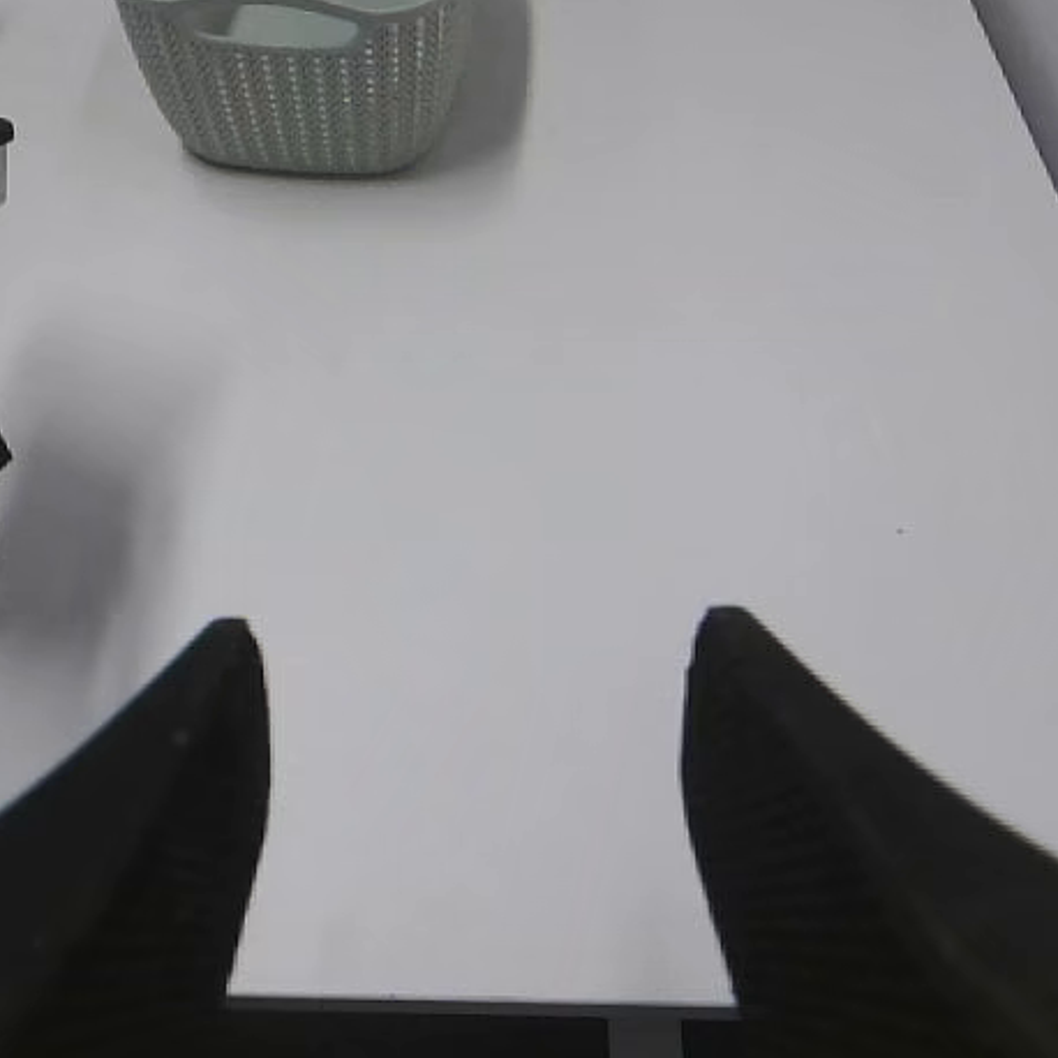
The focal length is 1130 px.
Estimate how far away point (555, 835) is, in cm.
33.3
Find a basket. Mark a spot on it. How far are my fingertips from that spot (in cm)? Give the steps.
Where the fingertips would meet: pixel (483, 699), depth ≈ 12.1 cm
Basket: pixel (287, 58), depth ≈ 46.0 cm
Ahead = object depth - fingertip depth = 46.0 - 12.1 = 33.9 cm
Right of the fingertips ≈ -8.2 cm
Down from the fingertips ≈ -18.8 cm
Total distance = sqrt(ahead^2 + right^2 + down^2) = sqrt(33.9^2 + (-8.2)^2 + (-18.8)^2) = 39.6 cm
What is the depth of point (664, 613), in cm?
38.0
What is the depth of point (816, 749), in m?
0.09
